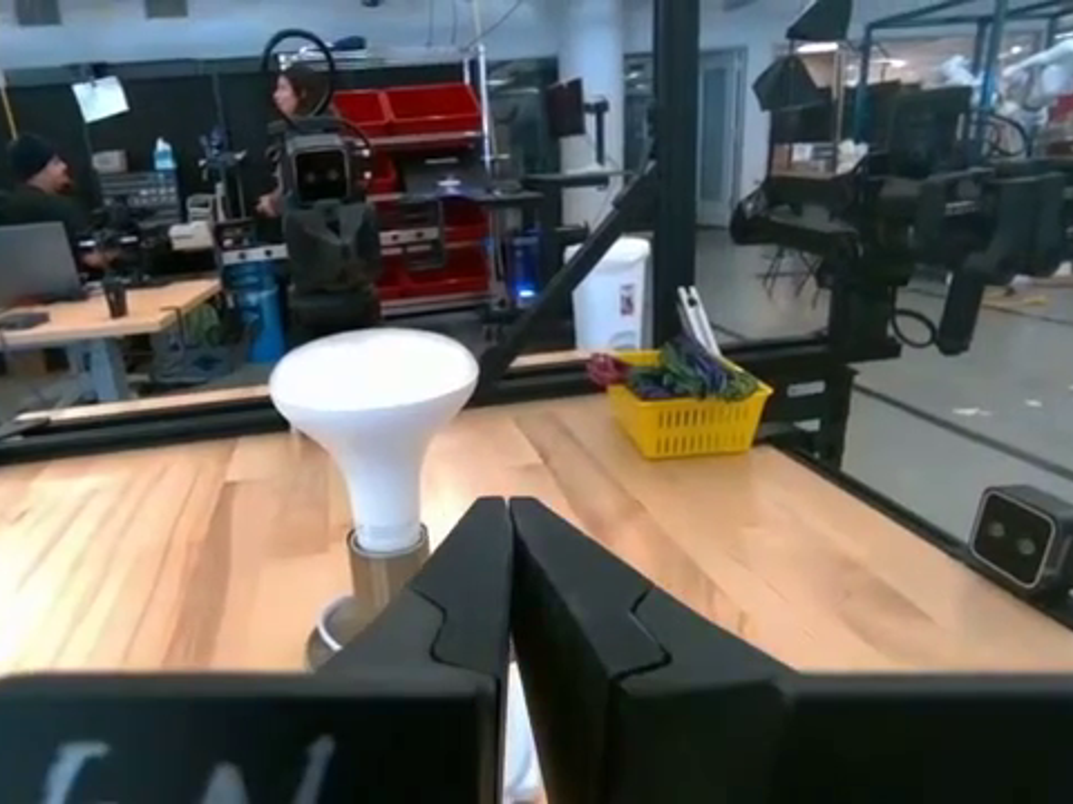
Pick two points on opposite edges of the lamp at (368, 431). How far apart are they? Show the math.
Actual span ≈ 7.1 cm
Edges: (270, 394), (425, 452)
Span in pixels = √((425 - 270)² + (452 - 394)²) = 165 px
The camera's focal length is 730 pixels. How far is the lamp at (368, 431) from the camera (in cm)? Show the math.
Distance = focal length · actual span / span in pixels = 730 · 7.1 / 165 = 31.4 cm
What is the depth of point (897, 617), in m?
0.39
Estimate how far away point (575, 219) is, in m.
4.21
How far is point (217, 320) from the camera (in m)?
2.33
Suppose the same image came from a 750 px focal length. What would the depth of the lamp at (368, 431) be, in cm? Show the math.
Distance = focal length · actual span / span in pixels = 750 · 7.1 / 165 = 32.3 cm
